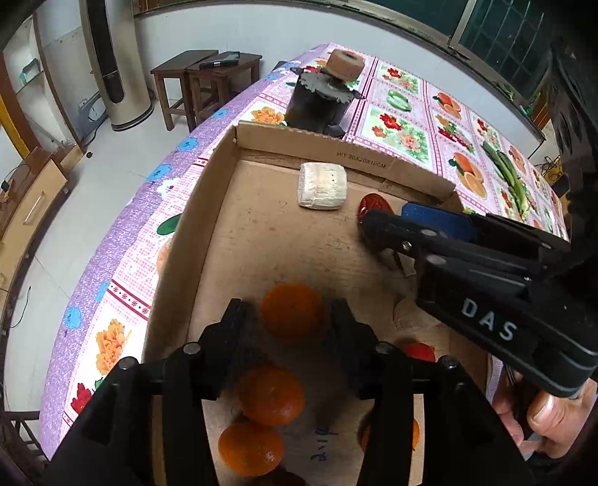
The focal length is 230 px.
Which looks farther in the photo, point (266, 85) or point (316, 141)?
point (266, 85)

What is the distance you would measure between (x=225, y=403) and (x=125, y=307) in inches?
3.44

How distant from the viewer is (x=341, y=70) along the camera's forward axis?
6.19 inches

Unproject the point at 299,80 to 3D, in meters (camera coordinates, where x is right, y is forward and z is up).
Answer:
(0.011, 0.173, 0.152)

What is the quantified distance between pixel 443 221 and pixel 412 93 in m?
0.389

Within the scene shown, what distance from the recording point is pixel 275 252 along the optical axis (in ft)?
0.493

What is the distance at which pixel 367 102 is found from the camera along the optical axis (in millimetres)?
282

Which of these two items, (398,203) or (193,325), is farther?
(398,203)

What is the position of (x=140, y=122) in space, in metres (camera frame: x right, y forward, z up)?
(-1.105, 1.287, 0.921)

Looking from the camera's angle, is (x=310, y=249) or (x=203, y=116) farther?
(x=203, y=116)

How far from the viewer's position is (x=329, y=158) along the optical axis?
0.556ft

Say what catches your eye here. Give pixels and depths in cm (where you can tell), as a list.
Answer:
- orange [292,312]: 10.9 cm
- date [374,206]
- shallow cardboard box [209,209]: 14.2 cm

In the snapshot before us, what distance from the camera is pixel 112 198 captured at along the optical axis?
0.994m

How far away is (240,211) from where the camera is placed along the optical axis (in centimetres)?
16.0

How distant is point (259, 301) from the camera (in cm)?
13.5

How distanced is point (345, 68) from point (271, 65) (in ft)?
4.172

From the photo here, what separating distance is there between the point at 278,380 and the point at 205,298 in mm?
67

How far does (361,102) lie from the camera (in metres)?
0.278
